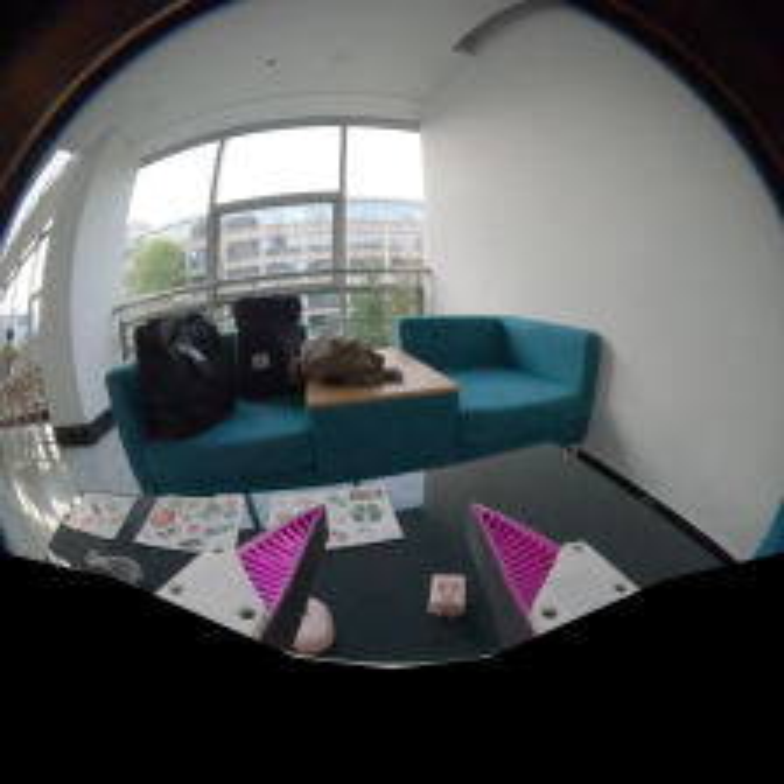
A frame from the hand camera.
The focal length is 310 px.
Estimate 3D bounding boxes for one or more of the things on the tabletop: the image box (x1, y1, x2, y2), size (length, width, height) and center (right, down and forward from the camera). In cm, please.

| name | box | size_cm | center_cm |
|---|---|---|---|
| pink cube | [427, 574, 466, 616] | [4.7, 4.2, 3.2] | [6.3, 24.0, 29.4] |

